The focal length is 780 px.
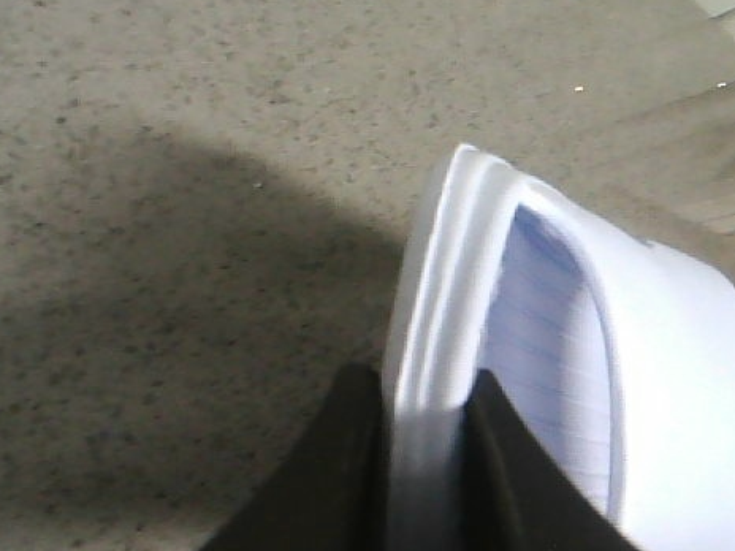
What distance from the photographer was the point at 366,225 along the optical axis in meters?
0.286

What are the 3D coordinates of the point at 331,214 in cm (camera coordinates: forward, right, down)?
(27.3, -1.2, -2.1)

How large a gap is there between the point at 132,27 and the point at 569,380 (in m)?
0.156

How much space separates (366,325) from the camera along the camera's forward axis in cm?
27.5

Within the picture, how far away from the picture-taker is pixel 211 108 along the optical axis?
0.793 feet

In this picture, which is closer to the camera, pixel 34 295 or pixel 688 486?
pixel 688 486

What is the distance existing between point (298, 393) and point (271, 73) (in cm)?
10.7

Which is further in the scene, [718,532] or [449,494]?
[718,532]

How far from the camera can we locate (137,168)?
21.9 cm

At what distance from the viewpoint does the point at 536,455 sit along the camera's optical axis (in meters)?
0.089

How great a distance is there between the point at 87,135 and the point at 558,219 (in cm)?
12.7

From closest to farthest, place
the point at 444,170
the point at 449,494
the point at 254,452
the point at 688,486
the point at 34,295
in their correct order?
the point at 449,494, the point at 444,170, the point at 688,486, the point at 34,295, the point at 254,452

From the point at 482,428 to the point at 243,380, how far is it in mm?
148

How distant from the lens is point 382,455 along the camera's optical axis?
97mm

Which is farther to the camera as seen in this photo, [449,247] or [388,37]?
[388,37]

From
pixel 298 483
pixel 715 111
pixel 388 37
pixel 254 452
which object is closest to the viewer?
pixel 298 483

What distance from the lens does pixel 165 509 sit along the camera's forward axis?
0.210m

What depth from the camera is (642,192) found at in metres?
0.497

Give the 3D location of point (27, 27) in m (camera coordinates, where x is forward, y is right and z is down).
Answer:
(0.202, -0.087, -0.064)

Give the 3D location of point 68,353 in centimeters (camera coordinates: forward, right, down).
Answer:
(19.7, -7.2, 1.8)

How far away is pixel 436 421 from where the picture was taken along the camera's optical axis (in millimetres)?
104

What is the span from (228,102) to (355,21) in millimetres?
82

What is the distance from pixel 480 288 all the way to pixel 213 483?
12.8cm
